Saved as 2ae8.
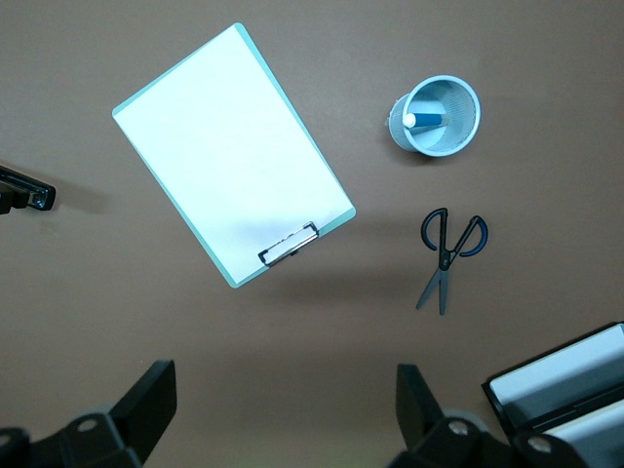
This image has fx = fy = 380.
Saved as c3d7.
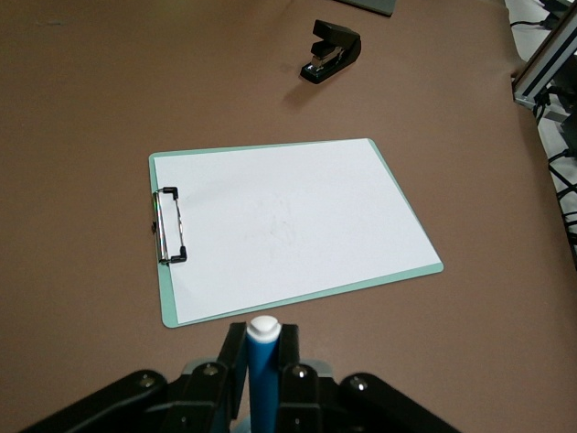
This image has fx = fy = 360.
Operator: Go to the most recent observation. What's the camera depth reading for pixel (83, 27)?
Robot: about 56.7 centimetres
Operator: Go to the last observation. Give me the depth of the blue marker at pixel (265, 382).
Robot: about 15.0 centimetres
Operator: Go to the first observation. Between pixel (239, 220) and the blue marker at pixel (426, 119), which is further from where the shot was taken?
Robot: pixel (239, 220)
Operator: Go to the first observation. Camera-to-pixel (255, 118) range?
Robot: about 52.6 centimetres
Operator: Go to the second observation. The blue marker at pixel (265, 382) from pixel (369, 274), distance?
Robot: about 25.3 centimetres
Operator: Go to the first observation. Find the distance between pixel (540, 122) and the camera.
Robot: about 52.2 centimetres
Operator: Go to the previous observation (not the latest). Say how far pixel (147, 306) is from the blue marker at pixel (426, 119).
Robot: about 48.5 centimetres
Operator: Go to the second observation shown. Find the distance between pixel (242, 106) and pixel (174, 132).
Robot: about 11.1 centimetres
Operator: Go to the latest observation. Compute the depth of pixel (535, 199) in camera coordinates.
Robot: about 51.0 centimetres
